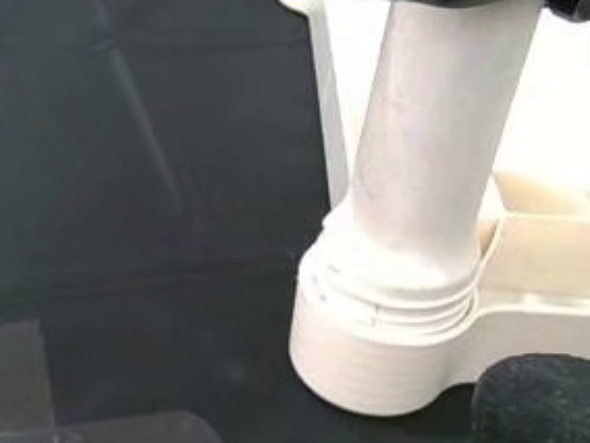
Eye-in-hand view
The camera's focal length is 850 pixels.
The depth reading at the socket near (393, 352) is 0.271 m.
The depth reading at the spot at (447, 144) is 0.247 m.
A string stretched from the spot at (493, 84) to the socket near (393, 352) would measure 0.086 m.
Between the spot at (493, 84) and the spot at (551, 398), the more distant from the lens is the spot at (493, 84).
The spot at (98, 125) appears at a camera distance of 0.422 m.
